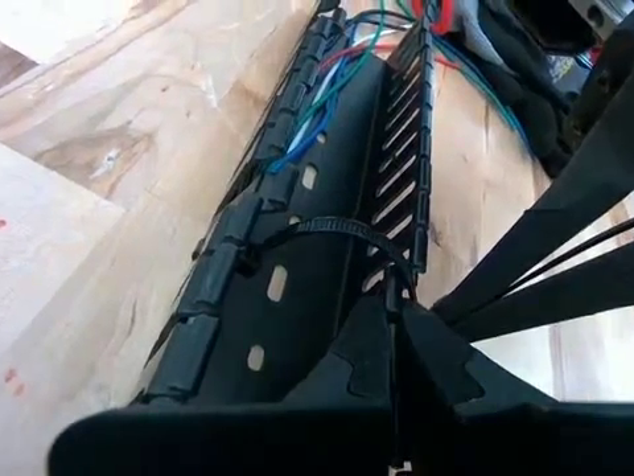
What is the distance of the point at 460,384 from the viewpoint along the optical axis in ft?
0.200

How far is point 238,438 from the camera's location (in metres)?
0.036

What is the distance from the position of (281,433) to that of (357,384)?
28mm

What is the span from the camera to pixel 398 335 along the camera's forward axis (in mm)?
84

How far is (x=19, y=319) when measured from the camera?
0.102 m

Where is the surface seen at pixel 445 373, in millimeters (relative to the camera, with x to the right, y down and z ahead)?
(20, 21, 65)

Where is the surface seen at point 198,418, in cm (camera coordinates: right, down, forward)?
(-1.0, 1.5, 3.5)

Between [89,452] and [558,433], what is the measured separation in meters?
0.040

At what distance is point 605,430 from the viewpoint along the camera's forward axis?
3.3cm

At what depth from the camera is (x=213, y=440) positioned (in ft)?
0.118

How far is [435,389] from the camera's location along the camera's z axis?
0.064 m

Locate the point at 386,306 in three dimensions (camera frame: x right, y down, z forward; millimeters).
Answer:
(16, 15, 96)

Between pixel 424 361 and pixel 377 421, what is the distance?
39 millimetres

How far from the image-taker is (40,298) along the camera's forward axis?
4.17 inches

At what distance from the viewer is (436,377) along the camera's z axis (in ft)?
0.213
